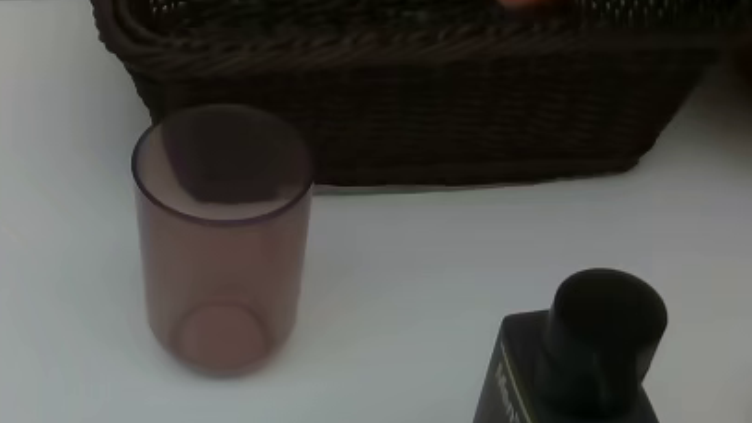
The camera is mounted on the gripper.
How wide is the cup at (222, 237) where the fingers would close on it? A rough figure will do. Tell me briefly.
The width across the cup at (222, 237) works out to 6 centimetres.
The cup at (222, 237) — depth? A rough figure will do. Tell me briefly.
The cup at (222, 237) appears at a camera distance of 40 centimetres.
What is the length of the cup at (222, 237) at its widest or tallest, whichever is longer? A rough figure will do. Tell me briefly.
At full length, the cup at (222, 237) measures close to 11 centimetres.
